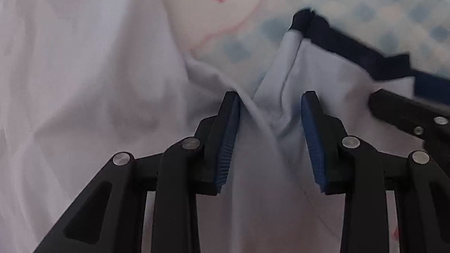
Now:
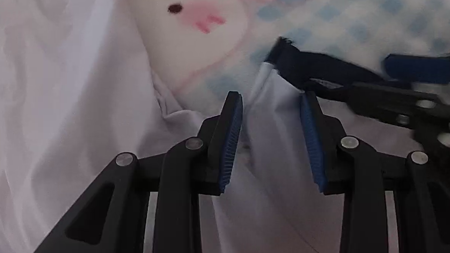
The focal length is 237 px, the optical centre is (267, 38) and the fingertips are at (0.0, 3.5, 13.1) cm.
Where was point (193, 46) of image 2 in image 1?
[208, 12]
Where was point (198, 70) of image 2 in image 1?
[212, 33]
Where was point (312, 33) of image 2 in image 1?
[321, 8]
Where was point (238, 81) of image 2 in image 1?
[250, 48]
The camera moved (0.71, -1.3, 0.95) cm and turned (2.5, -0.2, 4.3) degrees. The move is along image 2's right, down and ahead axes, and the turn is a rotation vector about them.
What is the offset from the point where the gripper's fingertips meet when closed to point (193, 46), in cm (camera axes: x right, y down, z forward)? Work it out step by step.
Match in image 1: (208, 12)
Lens distortion: small
Corrected for the turn = (208, 12) rotated by (-2.5, 0.2, -4.3) degrees = (208, 27)
Parallax in y = 27 - 46 = -19 px
Pixels from centre = 27 - 38 = -11 px
Depth = (focal length × move down - pixels from centre × move ahead) / parallax = (237 × (-1.3) - (-11) × 0.95) / (-19) = (-308.1 - (-10.45)) / (-19) = -297.65 / (-19) = 15.7 cm
Right of the camera ≈ -5.1 cm
Down from the camera ≈ 0.6 cm
Offset = (right, down, depth) - fingertips = (-5.1, 0.6, 15.7) - (0.0, 3.5, 13.1) = (-5.1, -2.9, 2.6) cm
Would the fingertips close on that exact spot? no
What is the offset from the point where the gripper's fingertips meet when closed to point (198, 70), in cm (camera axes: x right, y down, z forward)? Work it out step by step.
Match in image 1: (212, 33)
Lens distortion: small
Corrected for the turn = (212, 33) rotated by (-2.5, 0.2, -4.3) degrees = (213, 47)
Parallax in y = 47 - 70 = -23 px
Pixels from centre = 47 - 38 = 9 px
Depth = (focal length × move down - pixels from centre × move ahead) / parallax = (237 × (-1.3) - 9 × 0.95) / (-23) = (-308.1 - 8.55) / (-23) = -316.65 / (-23) = 13.8 cm
Right of the camera ≈ -4.2 cm
Down from the camera ≈ 2.0 cm
Offset = (right, down, depth) - fingertips = (-4.2, 2.0, 13.8) - (0.0, 3.5, 13.1) = (-4.2, -1.5, 0.7) cm
Would the fingertips close on that exact spot? maybe
